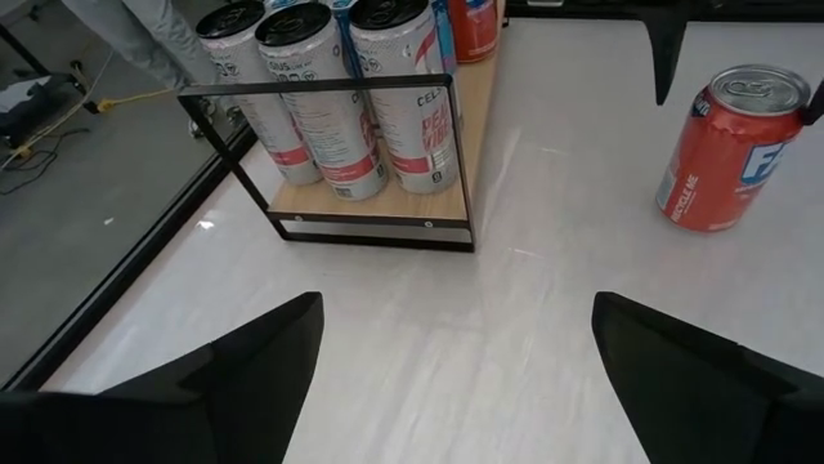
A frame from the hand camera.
Which way, up or down in the wrist camera picture, should the jaws move so they point straight at the red can at pixel <473, 34>? up
What lateral offset do the fingertips have to make up to be aligned with the red can at pixel <473, 34>? I need it in cm. Use signs: + is left. -5.1
Camera distance of the red can at pixel <473, 34>? I need it in cm. 44.7
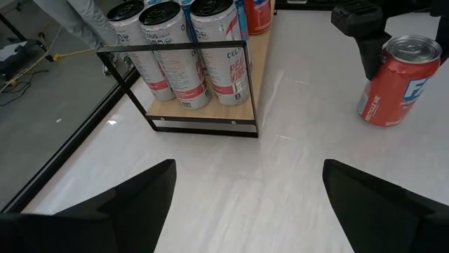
Which way, up or down in the wrist camera picture, should the jaws move so they point straight at the red can at pixel <256, 15>? up
What lateral offset do the fingertips have to make up to be aligned with the red can at pixel <256, 15>? I need it in cm. Count left as positive. -4.7
Camera distance of the red can at pixel <256, 15>? I need it in cm. 44.1
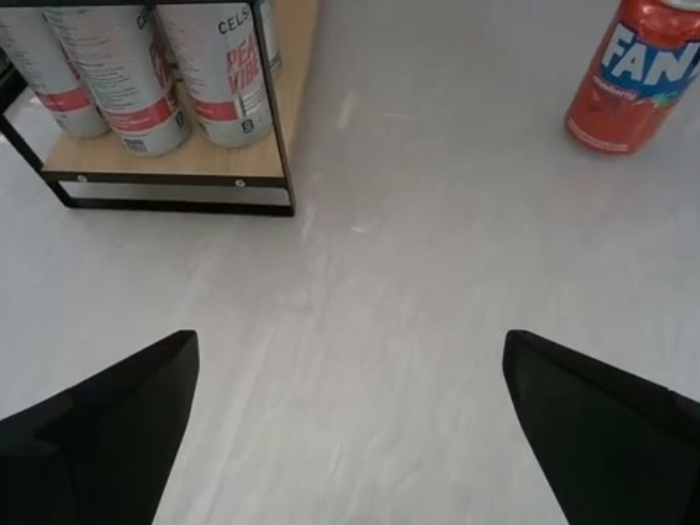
Which way, up or down in the wrist camera picture, should the jaws move so they point straight at the red can at pixel <667, 34>? up
What lateral offset do the fingertips have to make up to be aligned with the red can at pixel <667, 34>? I need it in cm. Use signs: + is left. -21.1
Camera distance of the red can at pixel <667, 34>? I need it in cm. 28.5
